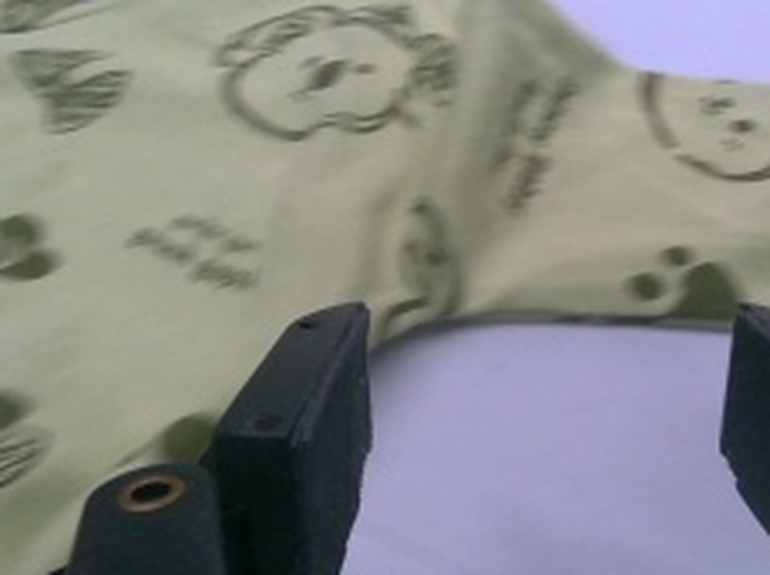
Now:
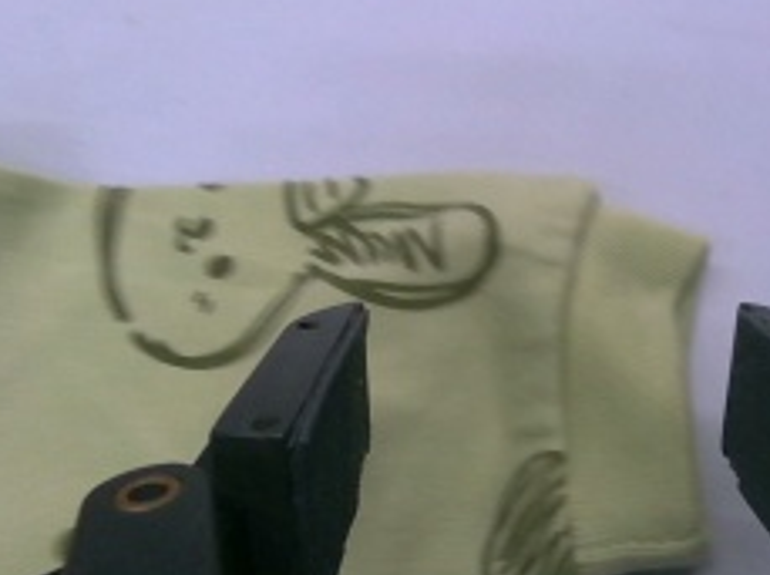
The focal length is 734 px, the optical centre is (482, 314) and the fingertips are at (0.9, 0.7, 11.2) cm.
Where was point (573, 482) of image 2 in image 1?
out of view
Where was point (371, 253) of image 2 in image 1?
out of view
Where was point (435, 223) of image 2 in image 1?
out of view
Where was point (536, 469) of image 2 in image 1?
out of view
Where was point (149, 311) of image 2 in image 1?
[690, 144]
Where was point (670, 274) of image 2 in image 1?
out of view
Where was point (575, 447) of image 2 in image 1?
out of view
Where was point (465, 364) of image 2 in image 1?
out of view
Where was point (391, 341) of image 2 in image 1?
out of view
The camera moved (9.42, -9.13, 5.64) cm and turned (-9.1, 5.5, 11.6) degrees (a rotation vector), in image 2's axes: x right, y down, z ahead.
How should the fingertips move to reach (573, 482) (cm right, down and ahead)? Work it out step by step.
In image 1: out of view, so can't triangulate
Depth by eye ≈ 11.9 cm
Right of the camera = (x - centre x) · depth / focal length = (573 - 482) · 11.9 / 734 = 1.5 cm
Down from the camera = (y - centre y) · depth / focal length = (482 - 314) · 11.9 / 734 = 2.7 cm
From the fingertips = (right, down, depth) - fingertips = (1.5, 2.7, 11.9) - (0.9, 0.7, 11.2) = (0.6, 2.0, 0.7) cm
If I closed now, would that point be between the fingertips? no
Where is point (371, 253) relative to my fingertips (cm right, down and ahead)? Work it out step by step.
In image 1: out of view, so can't triangulate
Depth by eye ≈ 14.2 cm
Right of the camera = (x - centre x) · depth / focal length = (371 - 482) · 14.2 / 734 = -2.1 cm
Down from the camera = (y - centre y) · depth / focal length = (253 - 314) · 14.2 / 734 = -1.2 cm
From the fingertips = (right, down, depth) - fingertips = (-2.1, -1.2, 14.2) - (0.9, 0.7, 11.2) = (-3.0, -1.9, 3.0) cm
If I closed now, would that point be between the fingertips? no
